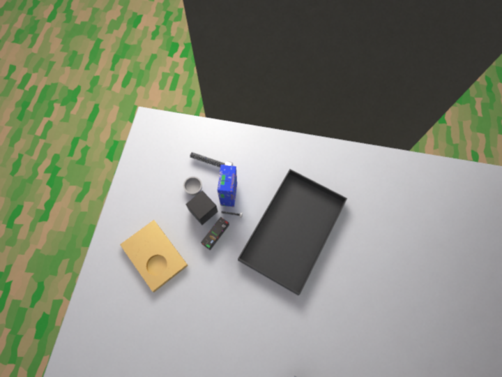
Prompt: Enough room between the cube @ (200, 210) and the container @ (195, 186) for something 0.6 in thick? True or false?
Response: False

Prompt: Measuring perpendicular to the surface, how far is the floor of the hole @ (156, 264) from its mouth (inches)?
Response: 0.4 in

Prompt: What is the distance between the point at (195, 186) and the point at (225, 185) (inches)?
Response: 3.9 in

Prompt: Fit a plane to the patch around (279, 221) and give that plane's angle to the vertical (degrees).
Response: 90°

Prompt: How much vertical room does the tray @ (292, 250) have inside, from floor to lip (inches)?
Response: 0.7 in

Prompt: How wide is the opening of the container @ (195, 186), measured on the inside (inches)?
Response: 1.1 in

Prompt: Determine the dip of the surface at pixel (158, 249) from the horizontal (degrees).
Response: 0°

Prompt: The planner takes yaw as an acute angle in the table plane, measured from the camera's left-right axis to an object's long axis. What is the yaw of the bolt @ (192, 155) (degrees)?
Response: 20°

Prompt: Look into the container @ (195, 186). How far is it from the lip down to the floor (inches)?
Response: 0.4 in

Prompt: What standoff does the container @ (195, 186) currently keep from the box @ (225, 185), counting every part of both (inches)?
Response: 1.4 in

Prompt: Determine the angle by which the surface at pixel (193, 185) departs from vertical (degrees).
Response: 90°

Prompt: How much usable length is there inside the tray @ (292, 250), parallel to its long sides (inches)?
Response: 7.2 in

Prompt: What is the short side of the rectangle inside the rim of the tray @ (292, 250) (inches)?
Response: 4.3 in

